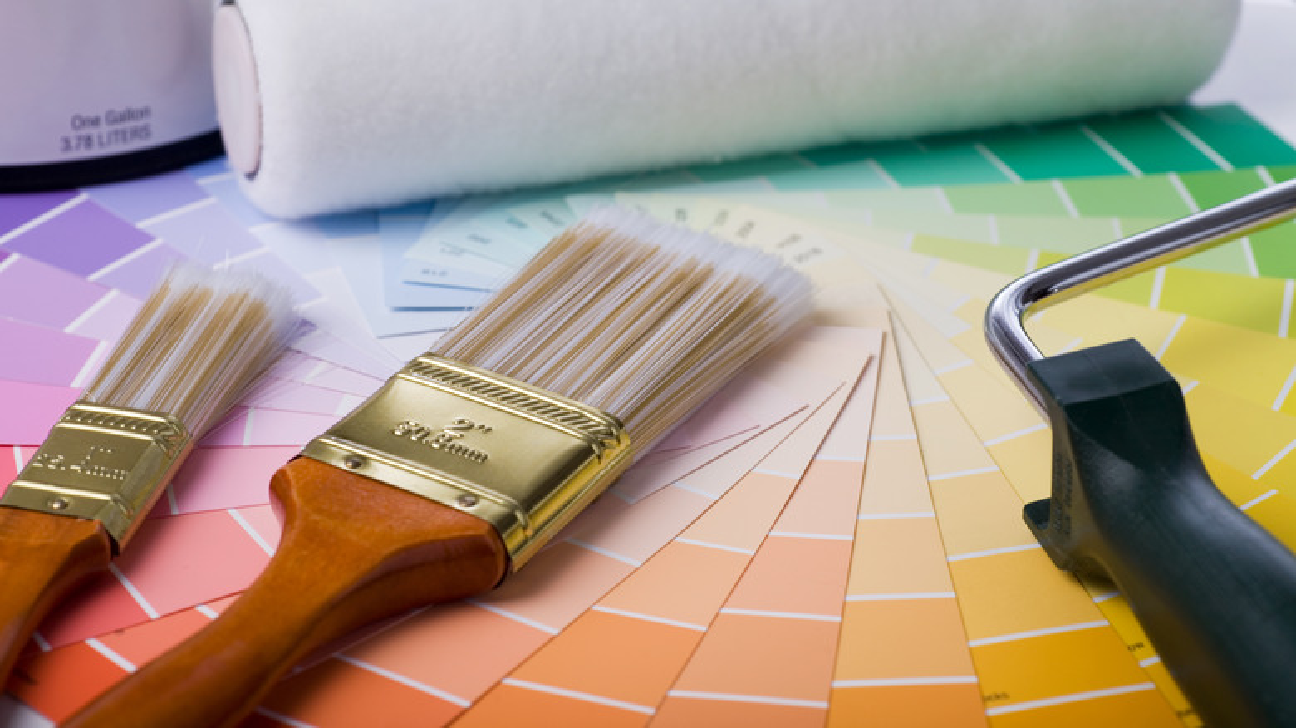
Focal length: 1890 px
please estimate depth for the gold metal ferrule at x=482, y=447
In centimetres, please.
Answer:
38.8 cm
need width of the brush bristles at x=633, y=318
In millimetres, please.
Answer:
54 mm
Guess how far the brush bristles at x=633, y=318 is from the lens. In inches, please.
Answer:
16.8 in
